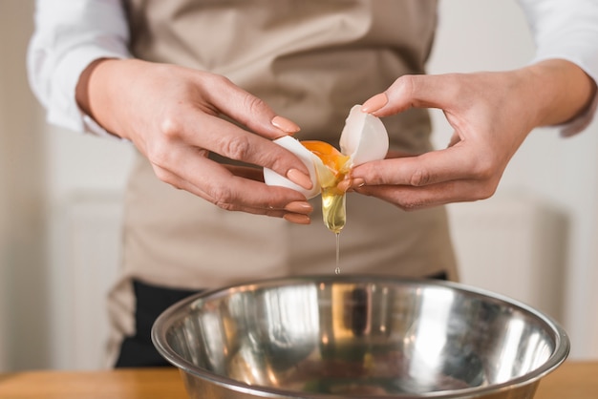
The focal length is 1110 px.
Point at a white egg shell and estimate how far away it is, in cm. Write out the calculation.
Position in the image: (306, 160)
Endpoints: (285, 136), (308, 199)
Size in pixels = √((308 - 285)² + (199 - 136)²) = 67 px
Actual size ≈ 4.5 cm
Depth = focal length · actual size / size in pixels = 1110 · 4.5 / 67 = 74.6 cm
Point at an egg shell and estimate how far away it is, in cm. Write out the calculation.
Position in the image: (363, 137)
Endpoints: (355, 105), (369, 161)
Size in pixels = √((369 - 355)² + (161 - 105)²) = 58 px
Actual size ≈ 4.0 cm
Depth = focal length · actual size / size in pixels = 1110 · 4.0 / 58 = 76.6 cm
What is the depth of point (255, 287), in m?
0.803
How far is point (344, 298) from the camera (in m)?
0.819
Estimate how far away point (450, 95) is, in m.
0.747
